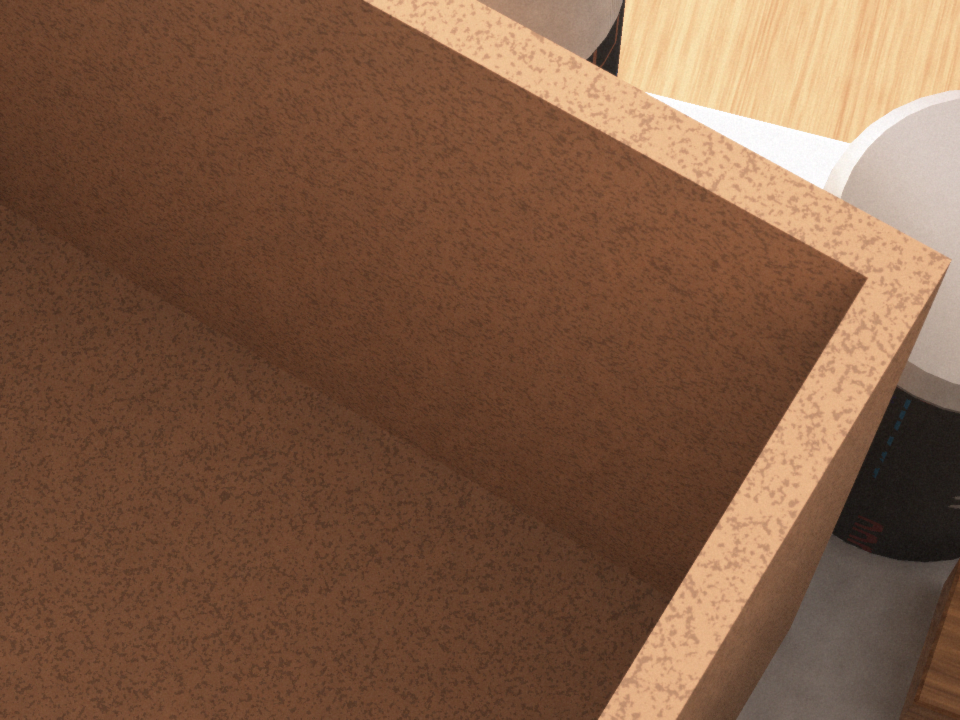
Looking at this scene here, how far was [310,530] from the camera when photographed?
60.2cm

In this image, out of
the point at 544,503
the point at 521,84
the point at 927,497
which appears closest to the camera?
the point at 521,84

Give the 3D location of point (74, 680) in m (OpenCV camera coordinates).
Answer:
(-0.095, 0.075, 0.589)

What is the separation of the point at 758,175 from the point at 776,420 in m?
0.078

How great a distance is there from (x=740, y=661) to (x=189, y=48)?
0.153 metres

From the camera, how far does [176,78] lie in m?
0.487

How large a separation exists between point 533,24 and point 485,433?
0.110m

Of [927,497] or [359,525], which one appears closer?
[927,497]

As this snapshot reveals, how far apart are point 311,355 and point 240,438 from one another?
0.107 feet

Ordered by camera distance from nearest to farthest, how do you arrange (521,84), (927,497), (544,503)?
1. (521,84)
2. (927,497)
3. (544,503)

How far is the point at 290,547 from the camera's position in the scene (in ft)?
1.971

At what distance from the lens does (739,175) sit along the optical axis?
1.301 feet

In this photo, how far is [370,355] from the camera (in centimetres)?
56.7

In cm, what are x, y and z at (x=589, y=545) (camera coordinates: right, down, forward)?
(2.6, 4.4, 59.7)

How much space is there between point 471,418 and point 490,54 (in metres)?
0.172

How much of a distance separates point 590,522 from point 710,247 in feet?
0.580

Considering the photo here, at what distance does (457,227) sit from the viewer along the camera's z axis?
0.470 metres

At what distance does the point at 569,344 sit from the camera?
489 millimetres

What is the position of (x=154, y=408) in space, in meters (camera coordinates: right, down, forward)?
(-0.080, 0.012, 0.614)

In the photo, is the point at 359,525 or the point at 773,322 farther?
the point at 359,525

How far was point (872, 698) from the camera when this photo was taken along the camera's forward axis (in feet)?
1.937

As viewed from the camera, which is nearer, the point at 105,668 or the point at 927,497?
the point at 927,497

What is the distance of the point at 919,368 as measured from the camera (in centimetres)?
50.3
